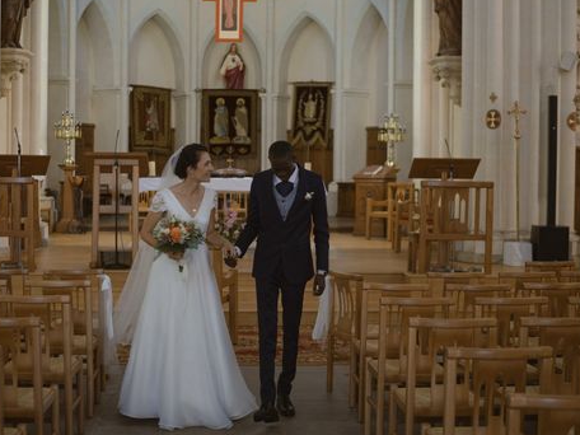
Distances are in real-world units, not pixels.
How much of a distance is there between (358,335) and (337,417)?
0.58 metres

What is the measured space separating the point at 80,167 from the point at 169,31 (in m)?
5.33

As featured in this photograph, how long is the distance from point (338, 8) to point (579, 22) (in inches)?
367

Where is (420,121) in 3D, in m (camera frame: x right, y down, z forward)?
(2.37, -1.75, 17.30)

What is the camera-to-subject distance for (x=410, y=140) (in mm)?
21621

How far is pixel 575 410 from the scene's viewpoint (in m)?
2.60

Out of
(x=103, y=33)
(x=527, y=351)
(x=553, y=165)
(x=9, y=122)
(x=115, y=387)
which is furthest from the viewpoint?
(x=103, y=33)

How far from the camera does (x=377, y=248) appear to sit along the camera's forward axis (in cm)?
1487

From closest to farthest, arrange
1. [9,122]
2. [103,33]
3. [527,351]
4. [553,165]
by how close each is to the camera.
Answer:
[527,351] < [553,165] < [9,122] < [103,33]

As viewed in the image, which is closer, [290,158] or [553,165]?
[290,158]

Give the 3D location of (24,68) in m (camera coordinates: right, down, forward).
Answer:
(-3.88, -2.19, 13.77)

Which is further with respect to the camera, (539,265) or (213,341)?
(539,265)

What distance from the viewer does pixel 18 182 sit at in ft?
31.5

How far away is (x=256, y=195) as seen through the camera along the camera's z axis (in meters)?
5.50

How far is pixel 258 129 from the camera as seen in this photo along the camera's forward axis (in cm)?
2404

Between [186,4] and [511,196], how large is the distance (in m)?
13.9

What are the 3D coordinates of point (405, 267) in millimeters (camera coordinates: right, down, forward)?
(1416, 619, 11657)

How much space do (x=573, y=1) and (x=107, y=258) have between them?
7.00 metres

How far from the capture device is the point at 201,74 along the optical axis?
24.3 metres

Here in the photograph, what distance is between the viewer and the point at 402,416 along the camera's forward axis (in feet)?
18.3

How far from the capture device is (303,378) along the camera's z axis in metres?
6.71

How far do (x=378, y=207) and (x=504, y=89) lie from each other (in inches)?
229
